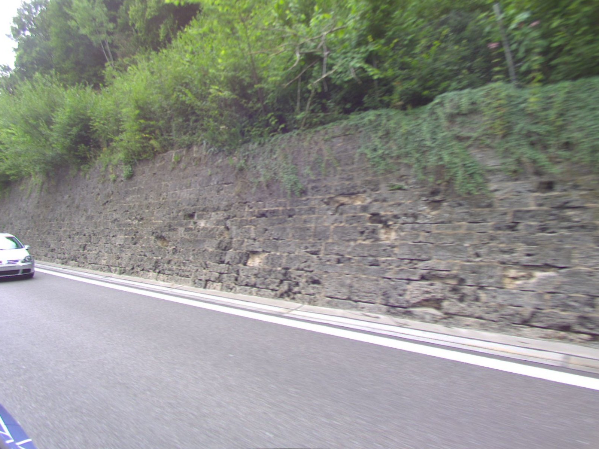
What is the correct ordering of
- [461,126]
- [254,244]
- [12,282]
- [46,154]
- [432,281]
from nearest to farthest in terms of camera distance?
1. [432,281]
2. [461,126]
3. [254,244]
4. [12,282]
5. [46,154]

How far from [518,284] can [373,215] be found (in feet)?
7.92

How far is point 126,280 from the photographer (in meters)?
10.8

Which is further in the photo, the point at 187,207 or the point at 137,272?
the point at 137,272

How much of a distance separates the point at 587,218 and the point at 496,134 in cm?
162

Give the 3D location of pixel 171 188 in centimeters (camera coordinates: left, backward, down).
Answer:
(381, -1102, -104)

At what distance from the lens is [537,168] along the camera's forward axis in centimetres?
511

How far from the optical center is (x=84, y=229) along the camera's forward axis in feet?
48.5

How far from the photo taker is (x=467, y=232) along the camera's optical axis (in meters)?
5.37

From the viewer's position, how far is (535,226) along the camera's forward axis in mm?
4929

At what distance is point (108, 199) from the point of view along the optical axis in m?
14.1

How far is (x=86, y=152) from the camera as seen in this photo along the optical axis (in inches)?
643

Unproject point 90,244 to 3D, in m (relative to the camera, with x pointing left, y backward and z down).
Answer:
(7.89, -13.91, 0.73)

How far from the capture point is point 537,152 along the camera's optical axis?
201 inches

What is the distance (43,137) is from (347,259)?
20.7 meters

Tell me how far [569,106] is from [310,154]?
14.1 ft

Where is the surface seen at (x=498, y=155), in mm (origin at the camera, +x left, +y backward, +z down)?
(-2838, -5421, -958)

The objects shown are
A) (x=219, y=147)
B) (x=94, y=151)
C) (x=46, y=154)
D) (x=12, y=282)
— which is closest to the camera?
(x=219, y=147)

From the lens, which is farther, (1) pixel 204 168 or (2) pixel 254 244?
(1) pixel 204 168

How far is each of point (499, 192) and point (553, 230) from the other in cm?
80

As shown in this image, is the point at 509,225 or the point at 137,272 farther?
the point at 137,272

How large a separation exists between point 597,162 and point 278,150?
221 inches

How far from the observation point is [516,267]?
500cm
